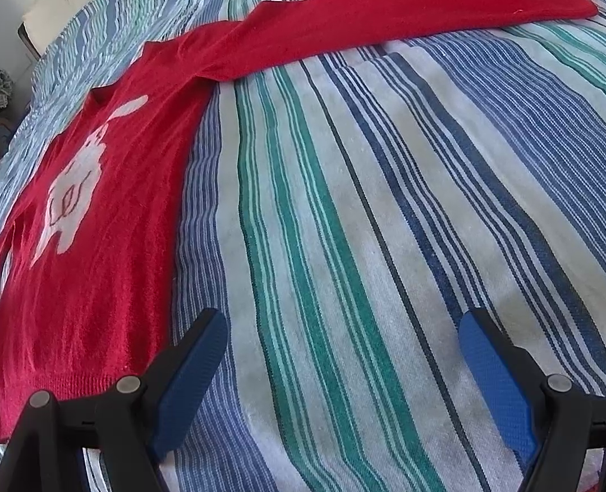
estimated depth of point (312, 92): 0.22m
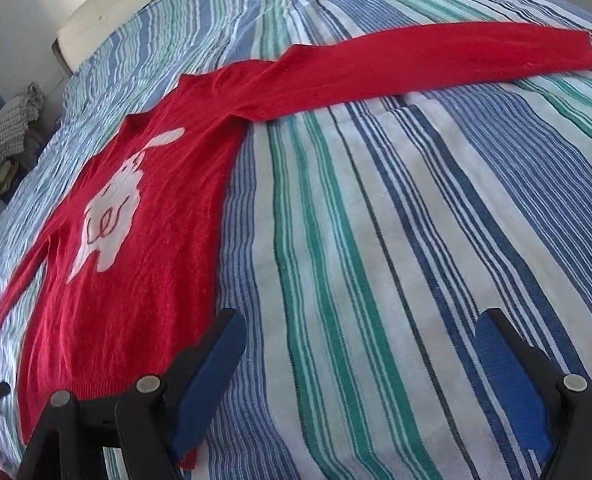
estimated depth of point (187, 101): 0.47m
